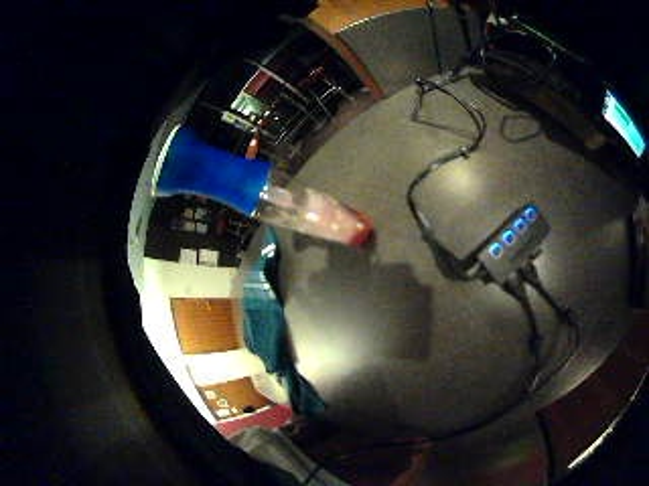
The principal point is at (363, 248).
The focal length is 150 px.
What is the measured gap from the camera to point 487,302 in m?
0.133

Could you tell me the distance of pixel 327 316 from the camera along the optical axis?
258 mm

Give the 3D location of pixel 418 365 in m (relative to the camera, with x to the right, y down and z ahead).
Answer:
(0.073, 0.154, 0.161)

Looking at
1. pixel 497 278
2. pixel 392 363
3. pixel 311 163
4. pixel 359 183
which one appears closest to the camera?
pixel 497 278

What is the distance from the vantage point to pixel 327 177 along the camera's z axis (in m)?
0.307

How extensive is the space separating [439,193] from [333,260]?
196 millimetres

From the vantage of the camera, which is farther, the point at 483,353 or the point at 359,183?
the point at 359,183

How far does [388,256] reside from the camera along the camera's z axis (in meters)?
0.210

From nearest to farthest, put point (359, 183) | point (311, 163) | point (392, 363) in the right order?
point (392, 363) → point (359, 183) → point (311, 163)

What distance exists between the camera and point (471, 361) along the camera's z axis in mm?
127

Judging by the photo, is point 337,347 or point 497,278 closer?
point 497,278

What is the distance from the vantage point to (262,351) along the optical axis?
1.161 ft

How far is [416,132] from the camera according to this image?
20.5 cm

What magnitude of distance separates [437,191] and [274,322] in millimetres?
448

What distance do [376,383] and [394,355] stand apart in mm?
69

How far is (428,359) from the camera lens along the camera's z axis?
0.156 metres

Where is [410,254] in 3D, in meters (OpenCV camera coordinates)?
(0.061, 0.007, 0.192)

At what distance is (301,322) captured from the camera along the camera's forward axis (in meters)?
0.299

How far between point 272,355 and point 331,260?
339 mm

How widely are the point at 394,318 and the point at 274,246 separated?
348mm

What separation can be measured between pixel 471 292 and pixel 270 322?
0.442 metres

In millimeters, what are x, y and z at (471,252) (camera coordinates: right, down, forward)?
(123, 4, 151)

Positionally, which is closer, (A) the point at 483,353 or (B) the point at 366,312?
(A) the point at 483,353
